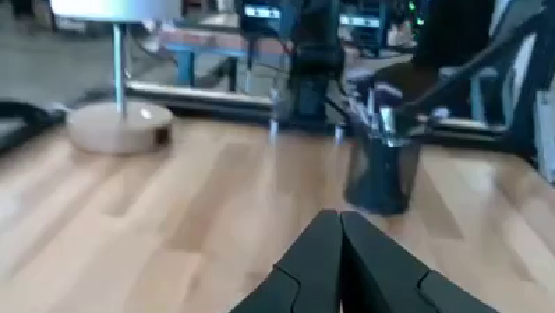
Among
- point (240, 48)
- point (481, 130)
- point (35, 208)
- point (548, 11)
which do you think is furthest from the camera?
point (240, 48)

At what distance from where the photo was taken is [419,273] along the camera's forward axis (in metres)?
0.072

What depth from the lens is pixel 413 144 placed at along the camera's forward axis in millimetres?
502

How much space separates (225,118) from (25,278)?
1.473 feet

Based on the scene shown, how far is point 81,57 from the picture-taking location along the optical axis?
488.5cm

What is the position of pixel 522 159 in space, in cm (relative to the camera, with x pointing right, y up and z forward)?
(40.4, -0.6, 72.0)

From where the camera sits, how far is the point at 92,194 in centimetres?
49.8

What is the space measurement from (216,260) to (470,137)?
0.527 meters

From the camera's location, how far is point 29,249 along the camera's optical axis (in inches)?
15.74

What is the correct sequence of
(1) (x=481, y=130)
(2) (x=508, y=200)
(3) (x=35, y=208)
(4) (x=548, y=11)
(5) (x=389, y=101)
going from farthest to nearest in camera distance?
(1) (x=481, y=130) > (4) (x=548, y=11) > (2) (x=508, y=200) > (5) (x=389, y=101) > (3) (x=35, y=208)

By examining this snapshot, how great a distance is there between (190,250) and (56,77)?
14.022ft

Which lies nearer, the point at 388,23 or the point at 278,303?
the point at 278,303

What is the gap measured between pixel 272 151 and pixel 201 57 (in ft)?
4.079

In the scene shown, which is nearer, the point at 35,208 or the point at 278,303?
the point at 278,303

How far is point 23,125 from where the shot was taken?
24.47 inches

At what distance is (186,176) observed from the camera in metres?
0.557

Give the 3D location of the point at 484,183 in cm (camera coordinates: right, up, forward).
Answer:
(29.0, -3.8, 61.4)

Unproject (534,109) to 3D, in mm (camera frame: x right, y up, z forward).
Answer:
(421, 76, 711)

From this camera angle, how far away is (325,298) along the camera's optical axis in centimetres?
6.4

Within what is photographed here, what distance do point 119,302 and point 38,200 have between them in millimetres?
192

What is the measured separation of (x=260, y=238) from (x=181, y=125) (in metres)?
0.341

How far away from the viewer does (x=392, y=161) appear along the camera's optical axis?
1.621 ft

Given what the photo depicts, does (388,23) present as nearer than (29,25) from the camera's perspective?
Yes
